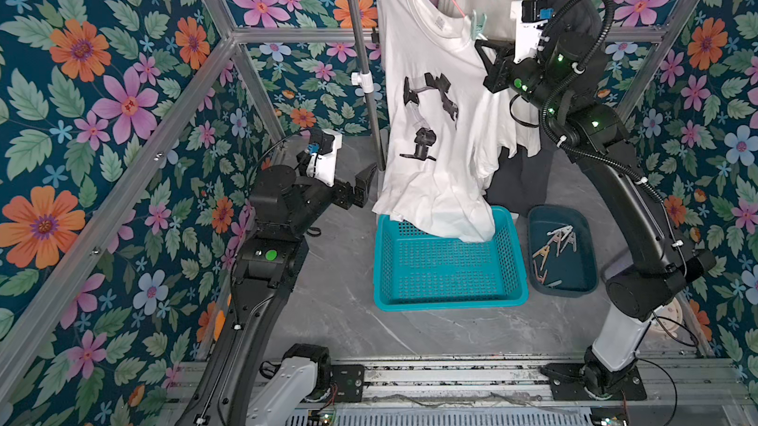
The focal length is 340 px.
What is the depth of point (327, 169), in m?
0.572
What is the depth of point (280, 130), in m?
1.233
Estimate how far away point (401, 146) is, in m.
0.964
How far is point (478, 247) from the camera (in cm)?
96.0
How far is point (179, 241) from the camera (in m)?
0.792
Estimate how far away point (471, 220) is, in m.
0.909
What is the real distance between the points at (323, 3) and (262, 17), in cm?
17.5
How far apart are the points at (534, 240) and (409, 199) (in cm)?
37.4
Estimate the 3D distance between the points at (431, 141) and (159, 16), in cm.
66.3
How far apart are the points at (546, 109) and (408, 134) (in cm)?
49.4
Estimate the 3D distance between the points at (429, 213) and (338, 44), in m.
0.546
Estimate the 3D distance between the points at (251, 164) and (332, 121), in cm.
29.4
